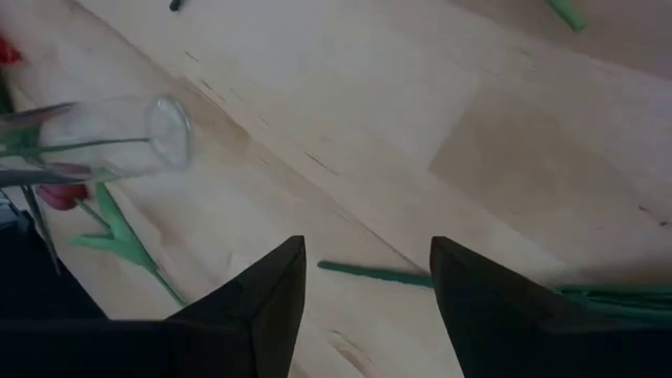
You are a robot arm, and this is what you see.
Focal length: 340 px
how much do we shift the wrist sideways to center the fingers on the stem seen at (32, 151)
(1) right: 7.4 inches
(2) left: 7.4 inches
2
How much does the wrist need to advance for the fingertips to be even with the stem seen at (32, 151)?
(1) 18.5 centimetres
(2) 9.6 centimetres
2
